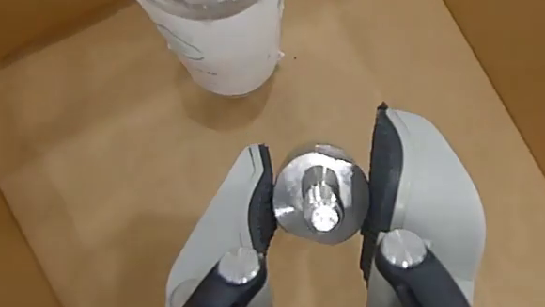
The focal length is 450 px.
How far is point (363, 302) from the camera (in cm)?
19.0
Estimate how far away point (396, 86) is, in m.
0.200
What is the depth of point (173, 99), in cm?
18.8
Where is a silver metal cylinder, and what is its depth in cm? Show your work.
Position in the image: (325, 208)
Opposite edges: (278, 177), (366, 208)
Size in the image = sqrt((366 - 278)^2 + (208 - 177)^2) = 93 px
Real size ≈ 2.3 cm
Distance = focal length * real size / size in the image = 450 * 2.3 / 93 = 11.1 cm
